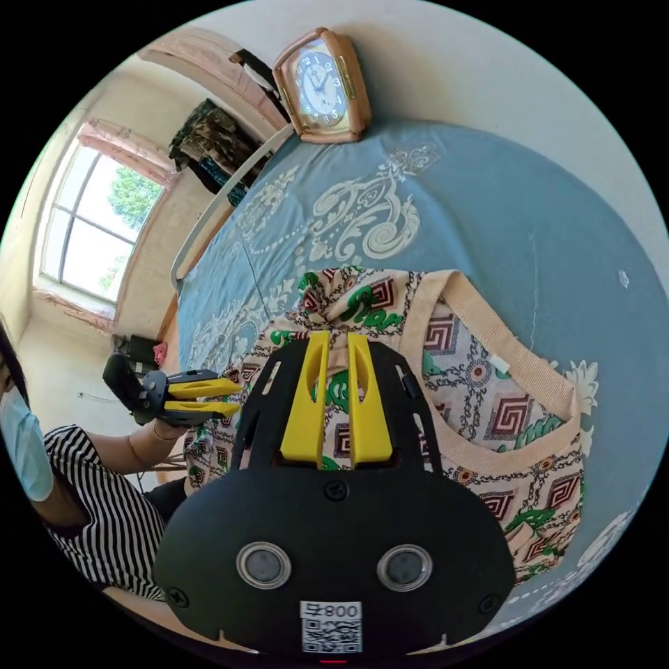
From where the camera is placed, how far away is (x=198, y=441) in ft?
1.305

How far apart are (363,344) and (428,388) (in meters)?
0.128

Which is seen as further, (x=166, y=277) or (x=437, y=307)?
(x=166, y=277)

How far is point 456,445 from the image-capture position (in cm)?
15.9

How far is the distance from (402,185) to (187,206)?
3225 millimetres

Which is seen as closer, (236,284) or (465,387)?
(465,387)

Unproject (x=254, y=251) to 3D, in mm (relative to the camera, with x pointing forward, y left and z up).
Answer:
(457, 218, 233)

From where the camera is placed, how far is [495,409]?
0.483 ft

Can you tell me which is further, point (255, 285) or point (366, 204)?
point (255, 285)

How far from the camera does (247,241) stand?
50.1 cm

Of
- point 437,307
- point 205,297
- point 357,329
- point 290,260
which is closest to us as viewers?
point 437,307

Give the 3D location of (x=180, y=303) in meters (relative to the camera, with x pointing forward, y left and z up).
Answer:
(0.738, 0.741, 0.174)

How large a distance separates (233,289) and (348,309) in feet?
1.217

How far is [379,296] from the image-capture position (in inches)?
9.41

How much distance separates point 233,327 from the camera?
0.420 metres

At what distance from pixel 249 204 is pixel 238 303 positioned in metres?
0.463

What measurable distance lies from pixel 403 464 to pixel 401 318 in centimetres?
18.6

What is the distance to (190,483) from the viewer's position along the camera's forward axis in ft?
1.129

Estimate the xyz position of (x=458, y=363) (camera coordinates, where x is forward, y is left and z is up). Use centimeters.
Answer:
(18.0, -12.6, -2.4)

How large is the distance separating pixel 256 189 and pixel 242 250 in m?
0.364

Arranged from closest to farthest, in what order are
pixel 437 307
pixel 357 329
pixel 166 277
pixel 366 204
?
1. pixel 437 307
2. pixel 357 329
3. pixel 366 204
4. pixel 166 277

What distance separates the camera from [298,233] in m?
0.375

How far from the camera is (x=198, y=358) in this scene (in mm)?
496
